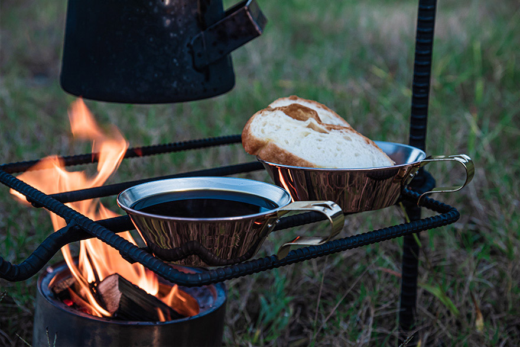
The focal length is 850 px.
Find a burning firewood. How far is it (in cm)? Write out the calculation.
Pixel: (132, 301)
Edge pixels: (97, 286), (181, 317)
Size in pixels = √((181 − 97)² + (317 − 286)²) = 90 px
True size ≈ 7.6 cm
Distance = focal length × true size ÷ size in pixels = 850 × 7.6 ÷ 90 = 71.8 cm
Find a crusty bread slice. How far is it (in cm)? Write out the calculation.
Pixel: (308, 140)
Edge pixels: (244, 127), (393, 161)
Size in pixels = √((393 − 244)² + (161 − 127)²) = 153 px
True size ≈ 12.6 cm
Distance = focal length × true size ÷ size in pixels = 850 × 12.6 ÷ 153 = 70.0 cm
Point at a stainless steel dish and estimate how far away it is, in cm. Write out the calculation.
Pixel: (223, 227)
Edge pixels: (119, 203), (342, 221)
Size in pixels = √((342 − 119)² + (221 − 203)²) = 224 px
True size ≈ 15.0 cm
Distance = focal length × true size ÷ size in pixels = 850 × 15.0 ÷ 224 = 56.9 cm
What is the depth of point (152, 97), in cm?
72.0
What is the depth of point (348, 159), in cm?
68.3
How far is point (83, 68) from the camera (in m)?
0.727
